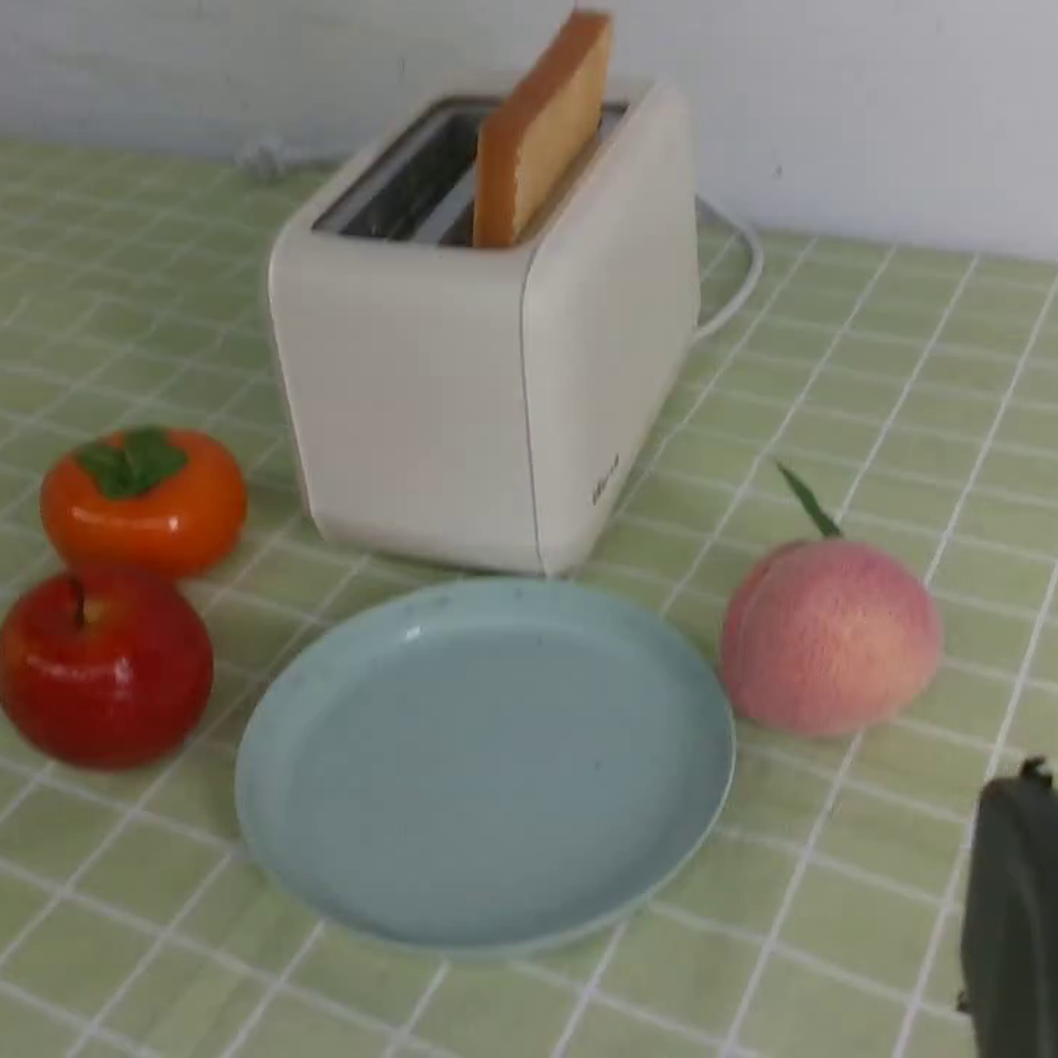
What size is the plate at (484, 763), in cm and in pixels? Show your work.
True size ≈ 19.0 cm
Edges: (235, 774), (734, 753)
Size in the image = √((734 − 235)² + (774 − 753)²) = 499 px
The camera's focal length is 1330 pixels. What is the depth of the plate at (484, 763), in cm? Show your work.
Distance = focal length × true size / size in the image = 1330 × 19.0 / 499 = 50.6 cm
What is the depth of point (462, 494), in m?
0.541
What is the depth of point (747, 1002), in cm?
43.5
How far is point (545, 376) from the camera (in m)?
0.502
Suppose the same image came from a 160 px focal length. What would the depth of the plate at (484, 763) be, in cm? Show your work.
Distance = focal length × true size / size in the image = 160 × 19.0 / 499 = 6.1 cm
